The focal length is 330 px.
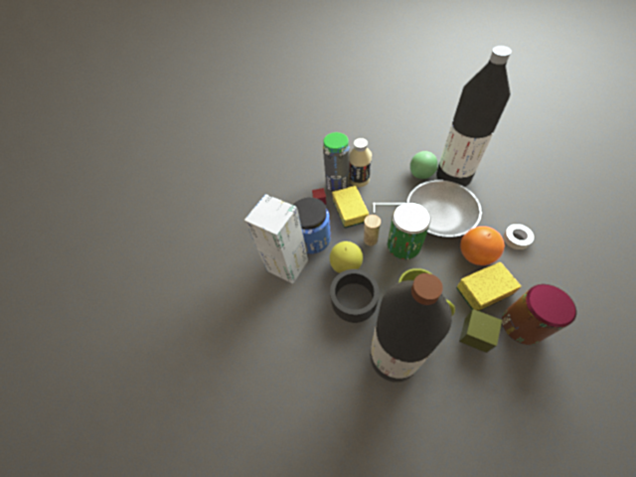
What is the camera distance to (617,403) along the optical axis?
1.766 feet

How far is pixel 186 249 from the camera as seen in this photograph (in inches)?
30.40

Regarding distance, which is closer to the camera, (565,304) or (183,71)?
(565,304)

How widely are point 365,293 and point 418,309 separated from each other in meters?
0.32

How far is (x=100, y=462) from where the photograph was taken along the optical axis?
0.55 m

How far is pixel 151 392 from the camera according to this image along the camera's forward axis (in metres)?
0.60

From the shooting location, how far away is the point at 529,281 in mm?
664

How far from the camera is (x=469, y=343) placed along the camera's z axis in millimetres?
596

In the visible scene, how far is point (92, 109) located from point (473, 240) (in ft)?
4.13

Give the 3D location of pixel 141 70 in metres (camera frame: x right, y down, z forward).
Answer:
(-0.668, -0.638, 1.237)

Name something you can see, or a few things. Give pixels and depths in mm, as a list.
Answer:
- block [480,331]: 570 mm
- bottle [475,119]: 647 mm

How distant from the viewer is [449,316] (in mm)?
395

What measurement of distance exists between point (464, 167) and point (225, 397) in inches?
27.35

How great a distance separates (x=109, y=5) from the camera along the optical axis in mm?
1594

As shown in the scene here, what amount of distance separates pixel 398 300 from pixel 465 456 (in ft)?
1.09

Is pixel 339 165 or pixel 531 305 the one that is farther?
pixel 339 165

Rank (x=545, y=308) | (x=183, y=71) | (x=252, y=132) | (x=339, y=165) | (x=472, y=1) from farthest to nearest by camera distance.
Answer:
(x=472, y=1), (x=183, y=71), (x=252, y=132), (x=339, y=165), (x=545, y=308)

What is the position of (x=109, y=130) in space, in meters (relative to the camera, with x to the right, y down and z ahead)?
(-0.667, -0.346, 1.047)
